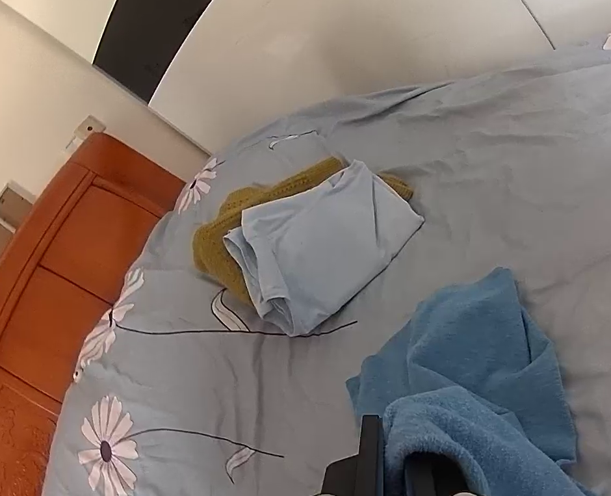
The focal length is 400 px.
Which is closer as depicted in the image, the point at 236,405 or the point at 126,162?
the point at 236,405

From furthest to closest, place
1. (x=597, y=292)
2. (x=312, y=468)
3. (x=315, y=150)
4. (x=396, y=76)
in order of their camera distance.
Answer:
(x=396, y=76) → (x=315, y=150) → (x=312, y=468) → (x=597, y=292)

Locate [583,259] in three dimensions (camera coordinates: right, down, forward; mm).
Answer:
(242, 1, 293)

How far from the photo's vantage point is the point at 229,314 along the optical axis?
614 mm

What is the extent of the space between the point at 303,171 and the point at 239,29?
23.43 inches

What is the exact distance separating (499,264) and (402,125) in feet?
1.330

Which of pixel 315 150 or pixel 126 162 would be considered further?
pixel 126 162

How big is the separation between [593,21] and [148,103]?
4.404 ft

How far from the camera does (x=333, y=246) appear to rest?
1.814ft

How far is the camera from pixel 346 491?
8.0 cm

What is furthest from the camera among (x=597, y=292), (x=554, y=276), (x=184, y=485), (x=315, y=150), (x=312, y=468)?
(x=315, y=150)

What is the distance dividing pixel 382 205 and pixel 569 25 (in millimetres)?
640

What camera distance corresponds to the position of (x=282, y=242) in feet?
1.811

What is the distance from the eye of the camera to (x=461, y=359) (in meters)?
0.306

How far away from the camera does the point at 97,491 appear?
52.0cm

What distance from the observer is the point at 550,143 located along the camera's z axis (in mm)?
403

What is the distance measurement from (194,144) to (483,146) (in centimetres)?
114.9

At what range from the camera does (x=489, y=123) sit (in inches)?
20.42

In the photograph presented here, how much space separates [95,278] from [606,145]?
40.61 inches

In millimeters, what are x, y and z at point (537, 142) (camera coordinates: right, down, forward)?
(275, -143, 423)

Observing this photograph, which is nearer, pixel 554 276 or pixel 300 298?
pixel 554 276

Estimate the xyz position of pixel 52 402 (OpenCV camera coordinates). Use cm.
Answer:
(-61.6, 31.7, 75.8)

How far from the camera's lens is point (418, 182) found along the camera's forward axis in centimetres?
57.9
